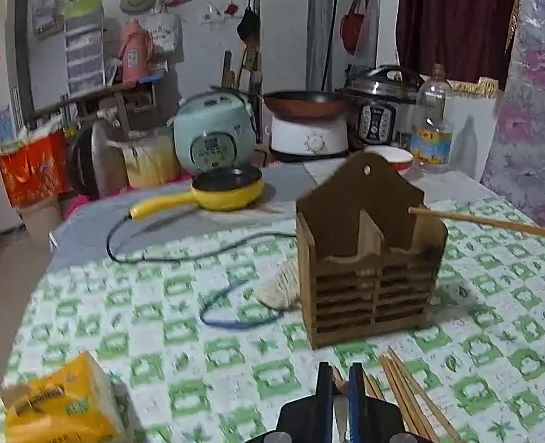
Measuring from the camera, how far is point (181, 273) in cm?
50.1

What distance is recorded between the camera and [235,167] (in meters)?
0.776

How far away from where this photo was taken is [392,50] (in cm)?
116.0

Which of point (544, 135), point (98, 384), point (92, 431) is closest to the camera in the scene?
point (92, 431)

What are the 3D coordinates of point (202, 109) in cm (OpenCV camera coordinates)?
(-18.8, -29.1, 85.9)

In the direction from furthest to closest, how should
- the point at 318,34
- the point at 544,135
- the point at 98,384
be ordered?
the point at 318,34, the point at 544,135, the point at 98,384

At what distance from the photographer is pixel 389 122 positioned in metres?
0.919

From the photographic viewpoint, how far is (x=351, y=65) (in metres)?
2.332

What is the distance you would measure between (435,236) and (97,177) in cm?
90.7

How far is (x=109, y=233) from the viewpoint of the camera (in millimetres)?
599

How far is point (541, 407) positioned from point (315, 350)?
263mm

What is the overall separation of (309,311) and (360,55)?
233.7 centimetres

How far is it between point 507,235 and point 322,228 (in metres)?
0.422

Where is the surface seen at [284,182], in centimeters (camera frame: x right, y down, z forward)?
(2.6, -8.9, 80.1)

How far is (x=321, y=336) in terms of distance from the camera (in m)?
0.353

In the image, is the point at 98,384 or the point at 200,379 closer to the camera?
the point at 98,384

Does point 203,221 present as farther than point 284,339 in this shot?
Yes

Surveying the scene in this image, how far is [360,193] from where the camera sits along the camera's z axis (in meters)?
0.349

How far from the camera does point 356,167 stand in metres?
0.337

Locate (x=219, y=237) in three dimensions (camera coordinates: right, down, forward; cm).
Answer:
(-8.9, 2.4, 58.4)

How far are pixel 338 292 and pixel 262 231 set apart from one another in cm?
27.5

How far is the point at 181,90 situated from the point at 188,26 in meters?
0.453

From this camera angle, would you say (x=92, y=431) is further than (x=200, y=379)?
No
